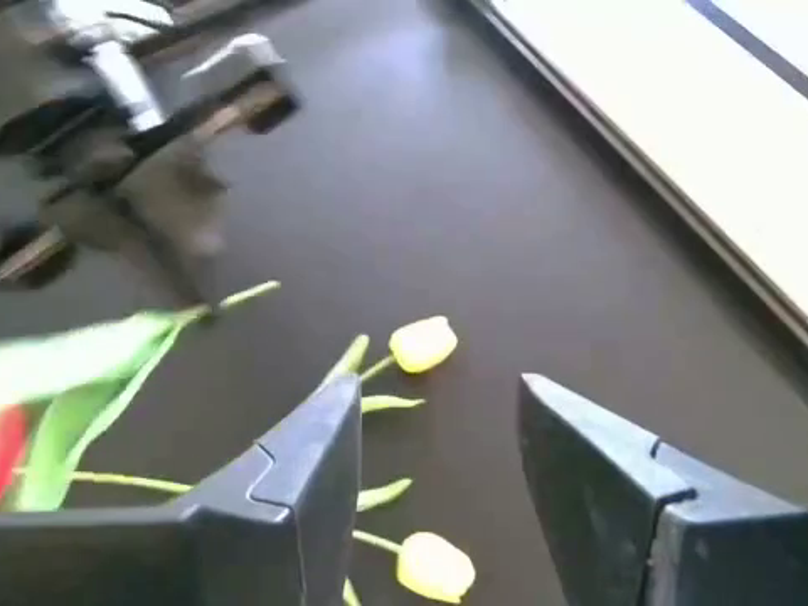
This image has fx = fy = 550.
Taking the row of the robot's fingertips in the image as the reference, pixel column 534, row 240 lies above it.
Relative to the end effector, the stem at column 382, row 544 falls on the left.
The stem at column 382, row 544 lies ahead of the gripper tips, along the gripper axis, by 188 millimeters.
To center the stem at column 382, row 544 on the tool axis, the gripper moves 22 millimeters left and 223 millimeters down.
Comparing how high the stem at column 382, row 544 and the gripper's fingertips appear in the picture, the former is lower.
